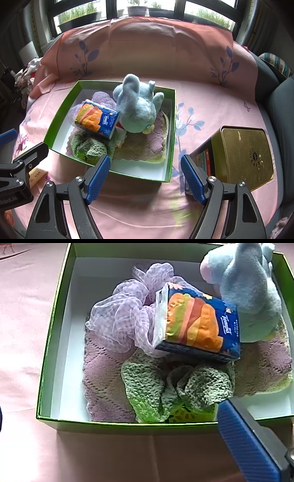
farther-by the point at 288,336 vs the point at 196,424 ... 9.3 centimeters
range to the green box @ 55,322 ... 22.4 centimeters
the green knit @ 154,388 distance from viewpoint ... 21.1 centimeters
camera depth of the blue plush @ 251,291 ... 21.5 centimeters
the point at 99,441 camera depth ... 24.9 centimeters
